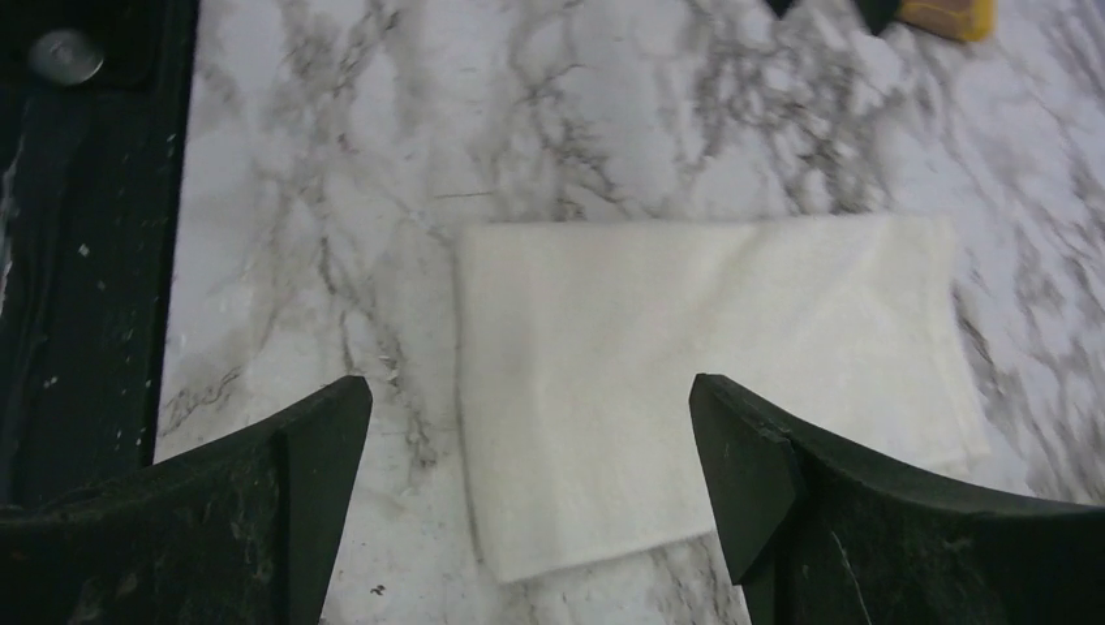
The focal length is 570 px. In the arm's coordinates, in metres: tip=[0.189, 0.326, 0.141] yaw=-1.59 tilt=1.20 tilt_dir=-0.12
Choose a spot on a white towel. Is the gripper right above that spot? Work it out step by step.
White towel: at (795, 305)
Going straight down, the gripper lands at: (469, 436)
Error right in the image ≈ 0.191 m
Error up in the image ≈ 0.081 m
Image right, in the arm's axes = (cos(yaw), sin(yaw)) = (cos(-1.59), sin(-1.59)) = (-0.019, -1.000)
Image up, in the arm's axes = (-sin(yaw), cos(yaw)) = (1.000, -0.019)
Move = error right × image right + error up × image up = 0.191 × (-0.019, -1.000) + 0.081 × (1.000, -0.019) = (0.077, -0.193) m
Target = tip + move = (0.189, 0.326) + (0.077, -0.193) = (0.266, 0.133) m
Length of the move = √(0.077² + (-0.193)²) = 0.208 m
Lined up (within 0.02 m)? 0.208 ≥ 0.02, so no
